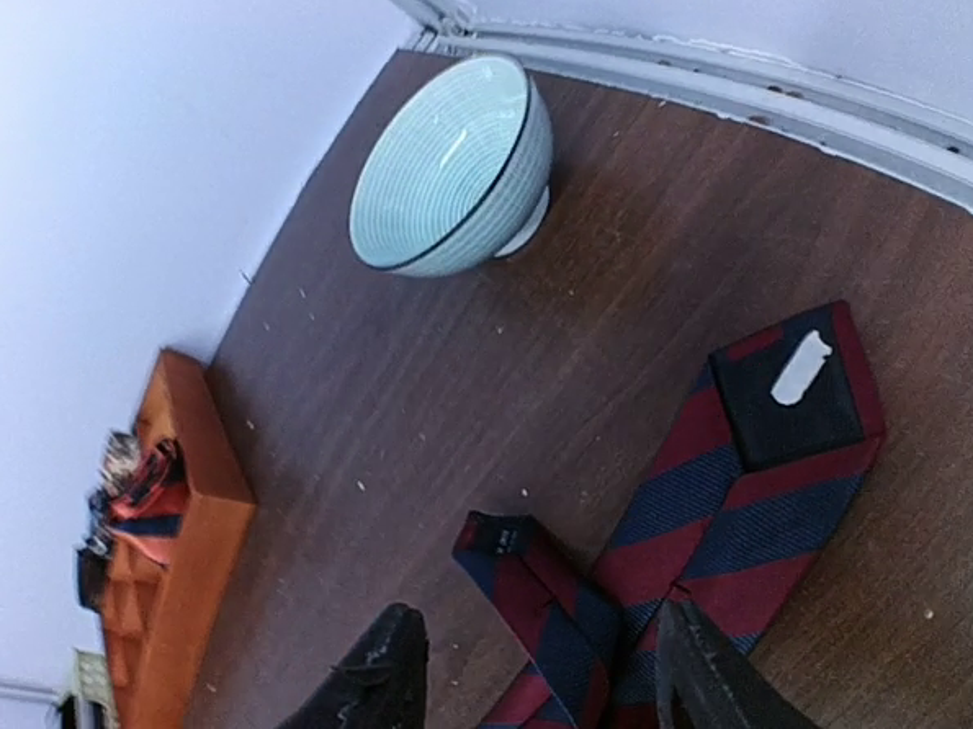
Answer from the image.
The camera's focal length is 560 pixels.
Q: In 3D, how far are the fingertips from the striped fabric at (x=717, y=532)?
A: The gap from the gripper tips to the striped fabric at (x=717, y=532) is around 86 mm.
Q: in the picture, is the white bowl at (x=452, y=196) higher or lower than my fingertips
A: In the picture, the white bowl at (x=452, y=196) appears higher than the fingertips.
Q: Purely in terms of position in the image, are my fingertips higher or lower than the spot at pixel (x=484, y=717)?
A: The fingertips are higher in the image.
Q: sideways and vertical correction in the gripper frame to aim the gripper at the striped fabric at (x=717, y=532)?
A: In the tool frame, pointing the fingers straight at the striped fabric at (x=717, y=532) calls for a shift of 56 mm to the right and 32 mm down.
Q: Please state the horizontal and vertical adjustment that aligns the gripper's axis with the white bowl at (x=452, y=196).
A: In gripper coordinates, pointing the fingers straight at the white bowl at (x=452, y=196) calls for a shift of 43 mm to the left and 40 mm up.
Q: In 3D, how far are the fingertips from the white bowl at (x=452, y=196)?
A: The gap from the gripper tips to the white bowl is around 232 mm.
